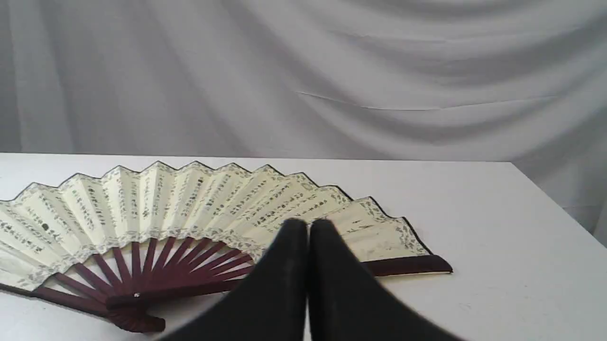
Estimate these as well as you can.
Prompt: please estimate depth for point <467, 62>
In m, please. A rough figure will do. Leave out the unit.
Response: 1.5

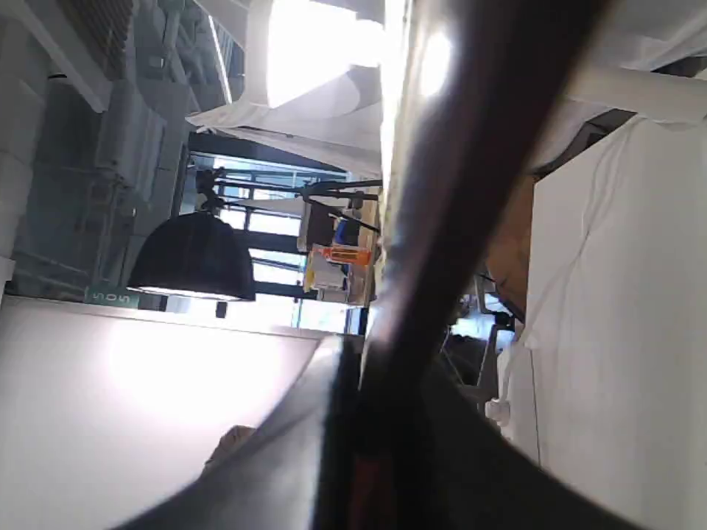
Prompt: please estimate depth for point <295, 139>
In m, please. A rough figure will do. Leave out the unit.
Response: 3.0

